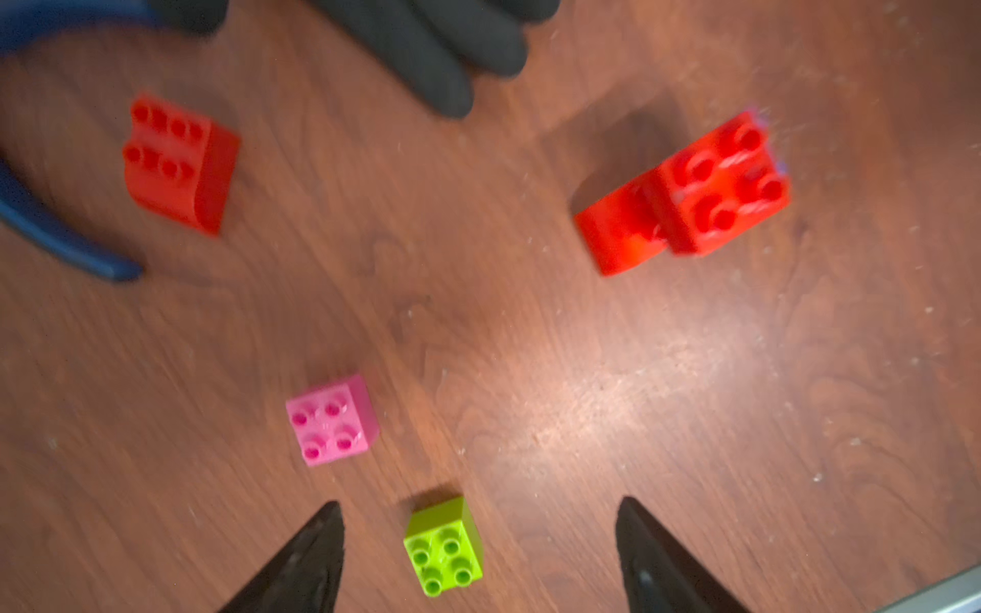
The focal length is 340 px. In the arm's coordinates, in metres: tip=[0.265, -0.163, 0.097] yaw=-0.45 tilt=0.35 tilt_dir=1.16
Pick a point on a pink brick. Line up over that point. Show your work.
Pink brick: at (332, 416)
Spot straight below the gripper: (486, 393)
Offset right in the picture: about -0.071 m
Offset up in the picture: about -0.002 m
Picture right, in the arm's axes = (cos(yaw), sin(yaw)) = (cos(-0.45), sin(-0.45)) = (0.900, -0.435)
Picture up, in the arm's axes = (-sin(yaw), cos(yaw)) = (0.435, 0.900)
Move = offset right * picture right + offset up * picture up = -0.071 * (0.900, -0.435) + (-0.002) * (0.435, 0.900) = (-0.065, 0.029) m
New position = tip + move = (0.265, -0.163) + (-0.065, 0.029) = (0.200, -0.134) m
Length of the move = sqrt((-0.065)^2 + 0.029^2) = 0.071 m
Lined up to begin with (within 0.02 m)? 0.071 >= 0.02, so no
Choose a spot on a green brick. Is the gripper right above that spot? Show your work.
Green brick: at (444, 545)
Spot straight below the gripper: (486, 393)
Offset right in the picture: about -0.020 m
Offset up in the picture: about -0.066 m
Picture right, in the arm's axes = (cos(yaw), sin(yaw)) = (cos(-0.45), sin(-0.45)) = (0.900, -0.435)
Picture up, in the arm's axes = (-sin(yaw), cos(yaw)) = (0.435, 0.900)
Move = offset right * picture right + offset up * picture up = -0.020 * (0.900, -0.435) + (-0.066) * (0.435, 0.900) = (-0.047, -0.051) m
New position = tip + move = (0.265, -0.163) + (-0.047, -0.051) = (0.218, -0.214) m
Length of the move = sqrt((-0.047)^2 + (-0.051)^2) = 0.069 m
Lined up (within 0.02 m)? 0.069 >= 0.02, so no
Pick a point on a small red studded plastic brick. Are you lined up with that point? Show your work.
Small red studded plastic brick: at (179, 151)
Spot straight below the gripper: (486, 393)
Offset right in the picture: about -0.131 m
Offset up in the picture: about 0.109 m
Picture right, in the arm's axes = (cos(yaw), sin(yaw)) = (cos(-0.45), sin(-0.45)) = (0.900, -0.435)
Picture up, in the arm's axes = (-sin(yaw), cos(yaw)) = (0.435, 0.900)
Move = offset right * picture right + offset up * picture up = -0.131 * (0.900, -0.435) + 0.109 * (0.435, 0.900) = (-0.070, 0.155) m
New position = tip + move = (0.265, -0.163) + (-0.070, 0.155) = (0.195, -0.008) m
Length of the move = sqrt((-0.070)^2 + 0.155^2) = 0.170 m
Lined up (within 0.02 m)? 0.170 >= 0.02, so no
